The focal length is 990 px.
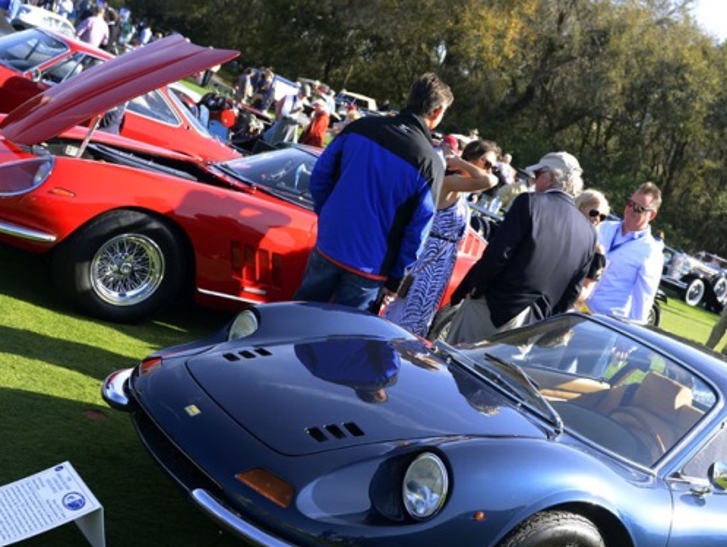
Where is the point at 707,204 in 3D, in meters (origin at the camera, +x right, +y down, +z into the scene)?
(15.55, -3.15, 44.12)

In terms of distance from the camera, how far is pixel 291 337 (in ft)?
14.7

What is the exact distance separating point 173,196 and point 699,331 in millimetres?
15715

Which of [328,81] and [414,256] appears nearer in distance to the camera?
[414,256]

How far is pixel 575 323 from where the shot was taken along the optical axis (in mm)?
4904

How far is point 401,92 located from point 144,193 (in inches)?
1759

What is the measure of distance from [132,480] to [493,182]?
305cm

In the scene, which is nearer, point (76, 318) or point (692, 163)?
point (76, 318)

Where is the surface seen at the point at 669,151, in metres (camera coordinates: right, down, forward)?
(14.13, -5.65, 45.18)

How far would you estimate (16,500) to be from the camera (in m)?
3.66

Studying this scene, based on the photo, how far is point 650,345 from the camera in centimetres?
466

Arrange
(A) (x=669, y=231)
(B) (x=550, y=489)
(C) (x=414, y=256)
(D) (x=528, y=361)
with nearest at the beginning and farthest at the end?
(B) (x=550, y=489) < (D) (x=528, y=361) < (C) (x=414, y=256) < (A) (x=669, y=231)

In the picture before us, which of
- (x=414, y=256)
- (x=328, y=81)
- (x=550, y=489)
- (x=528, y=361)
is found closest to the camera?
(x=550, y=489)

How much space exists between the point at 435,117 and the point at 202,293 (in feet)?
7.08

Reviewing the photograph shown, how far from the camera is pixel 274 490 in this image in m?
3.37

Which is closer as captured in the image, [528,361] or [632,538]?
[632,538]

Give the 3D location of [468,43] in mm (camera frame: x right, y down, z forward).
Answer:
(4622, -10102, 43371)

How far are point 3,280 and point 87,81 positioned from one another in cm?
148

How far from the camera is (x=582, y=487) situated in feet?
11.5

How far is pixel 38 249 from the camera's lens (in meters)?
6.40

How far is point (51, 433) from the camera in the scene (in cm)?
468

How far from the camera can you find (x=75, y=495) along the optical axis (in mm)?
3683

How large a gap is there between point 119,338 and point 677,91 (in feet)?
130
